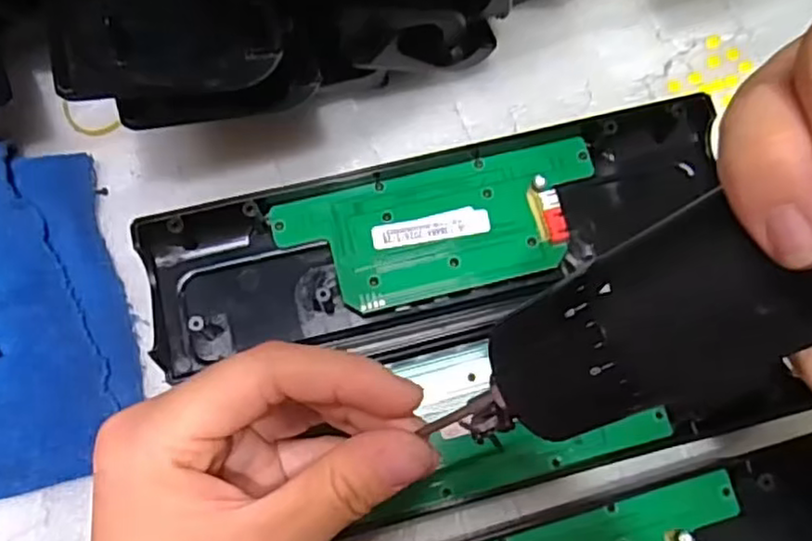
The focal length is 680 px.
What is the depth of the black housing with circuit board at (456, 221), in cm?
28.5
